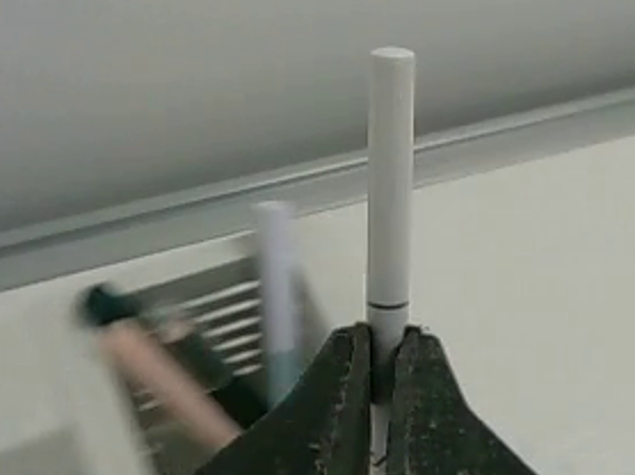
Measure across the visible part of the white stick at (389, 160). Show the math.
Actual size ≈ 5.1 cm
Endpoints: (387, 366), (391, 49)
Size in pixels = √((391 − 387)² + (366 − 49)²) = 317 px
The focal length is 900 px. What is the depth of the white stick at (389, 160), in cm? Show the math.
Depth = focal length × actual size / size in pixels = 900 × 5.1 / 317 = 14.5 cm
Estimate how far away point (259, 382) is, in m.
0.36
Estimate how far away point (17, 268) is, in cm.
48.0
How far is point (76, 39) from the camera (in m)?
0.45
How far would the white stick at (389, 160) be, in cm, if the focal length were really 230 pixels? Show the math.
Depth = focal length × actual size / size in pixels = 230 × 5.1 / 317 = 3.7 cm
